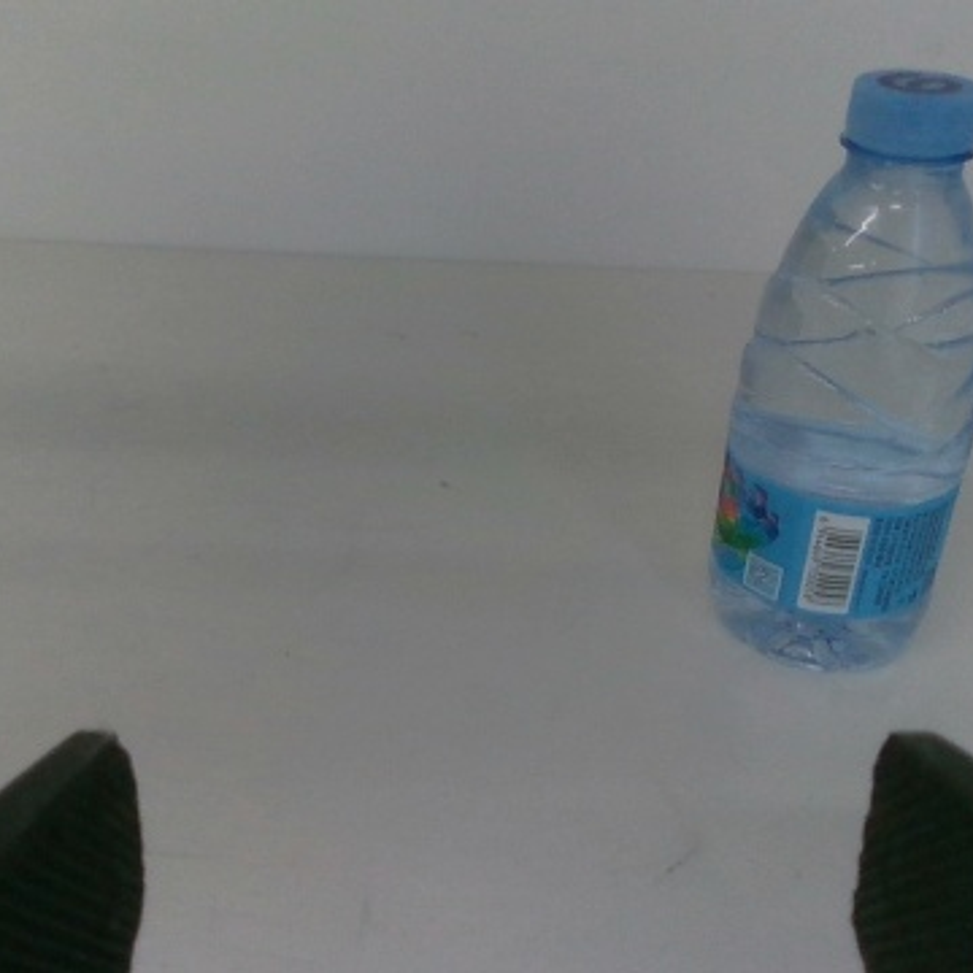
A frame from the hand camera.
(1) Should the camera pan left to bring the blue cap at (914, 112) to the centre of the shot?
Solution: no
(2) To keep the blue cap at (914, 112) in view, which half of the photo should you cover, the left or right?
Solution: left
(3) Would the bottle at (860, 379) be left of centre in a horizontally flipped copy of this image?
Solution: yes
